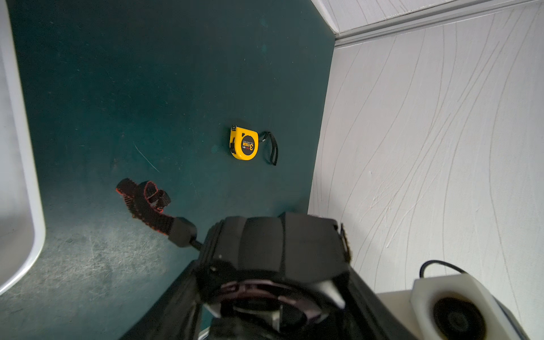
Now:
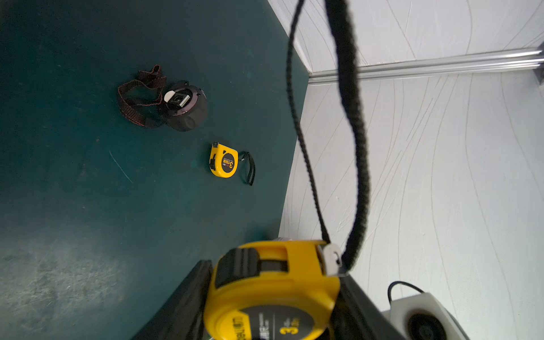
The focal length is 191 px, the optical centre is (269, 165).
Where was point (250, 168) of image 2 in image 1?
[272, 147]
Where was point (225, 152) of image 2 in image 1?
[244, 135]
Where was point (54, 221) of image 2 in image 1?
[99, 209]
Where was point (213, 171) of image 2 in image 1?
[234, 154]
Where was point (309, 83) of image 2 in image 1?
[336, 46]
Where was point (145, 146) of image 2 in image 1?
[166, 137]
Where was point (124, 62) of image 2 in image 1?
[135, 56]
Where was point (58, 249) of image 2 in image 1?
[106, 232]
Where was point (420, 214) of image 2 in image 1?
[473, 188]
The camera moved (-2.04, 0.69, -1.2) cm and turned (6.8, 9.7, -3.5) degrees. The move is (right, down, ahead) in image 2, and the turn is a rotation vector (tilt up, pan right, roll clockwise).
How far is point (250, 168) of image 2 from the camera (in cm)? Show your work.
In image 1: (272, 147)
Lens distortion: small
With the camera's turn undone = (272, 147) rotated by (-6.8, -9.7, 3.5) degrees = (240, 169)
Parallax in x = 240 - 250 = -10 px
Pixels from centre = 240 - 269 = -29 px
Depth = (focal length * move right - pixels from centre * move ahead) / parallax = (191 * (-2.04) - (-29) * (-1.2)) / (-10) = (-389.64 - 34.8) / (-10) = -424.44 / (-10) = 42.4 cm
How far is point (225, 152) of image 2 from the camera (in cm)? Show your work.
In image 1: (244, 135)
Lens distortion: small
With the camera's turn undone = (244, 135) rotated by (-6.8, -9.7, 3.5) degrees = (212, 155)
Parallax in x = 212 - 225 = -13 px
Pixels from centre = 212 - 269 = -57 px
Depth = (focal length * move right - pixels from centre * move ahead) / parallax = (191 * (-2.04) - (-57) * (-1.2)) / (-13) = (-389.64 - 68.4) / (-13) = -458.04 / (-13) = 35.2 cm
